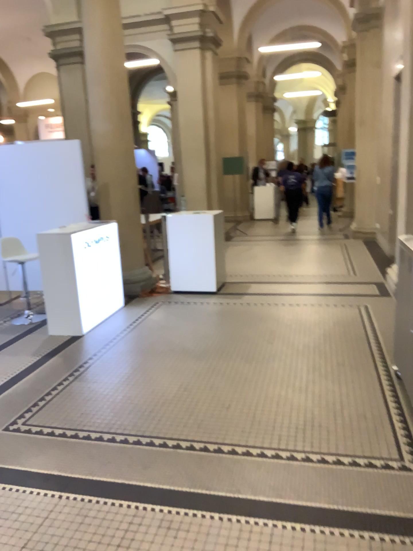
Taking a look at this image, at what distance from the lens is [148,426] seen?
2830mm

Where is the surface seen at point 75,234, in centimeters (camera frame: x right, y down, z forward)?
(-126, -37, 443)

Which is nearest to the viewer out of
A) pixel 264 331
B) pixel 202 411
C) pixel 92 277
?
pixel 202 411

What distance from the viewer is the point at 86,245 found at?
15.1ft

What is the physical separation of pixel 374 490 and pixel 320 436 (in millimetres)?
482

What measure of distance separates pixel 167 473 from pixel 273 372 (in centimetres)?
136

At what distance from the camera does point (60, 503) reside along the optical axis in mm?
2209

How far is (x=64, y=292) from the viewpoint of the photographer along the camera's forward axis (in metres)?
4.45

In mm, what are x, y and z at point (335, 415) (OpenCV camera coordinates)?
(787, 868, 2848)

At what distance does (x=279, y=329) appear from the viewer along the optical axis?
14.5 ft

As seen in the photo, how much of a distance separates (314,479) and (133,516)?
879mm

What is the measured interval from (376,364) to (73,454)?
2.28 meters

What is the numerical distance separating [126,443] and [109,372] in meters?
1.06

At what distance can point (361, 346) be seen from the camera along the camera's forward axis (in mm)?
3896

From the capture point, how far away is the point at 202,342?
421 cm

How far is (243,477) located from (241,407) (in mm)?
724

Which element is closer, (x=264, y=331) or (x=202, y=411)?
(x=202, y=411)

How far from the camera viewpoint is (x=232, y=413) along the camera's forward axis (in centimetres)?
294

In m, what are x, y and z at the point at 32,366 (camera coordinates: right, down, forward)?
(-1.45, 0.76, 3.86)

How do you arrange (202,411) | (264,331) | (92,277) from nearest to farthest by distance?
(202,411) < (264,331) < (92,277)

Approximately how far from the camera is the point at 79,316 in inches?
177

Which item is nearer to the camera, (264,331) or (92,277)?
(264,331)
